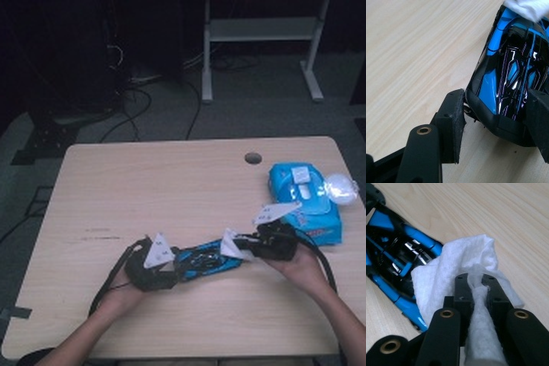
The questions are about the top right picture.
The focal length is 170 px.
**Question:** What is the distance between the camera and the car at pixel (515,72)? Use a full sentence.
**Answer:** From the viewpoint of this photo, the car at pixel (515,72) is 9.7cm away.

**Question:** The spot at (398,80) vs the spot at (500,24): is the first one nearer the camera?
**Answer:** no

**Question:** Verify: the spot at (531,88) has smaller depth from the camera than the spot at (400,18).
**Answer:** yes

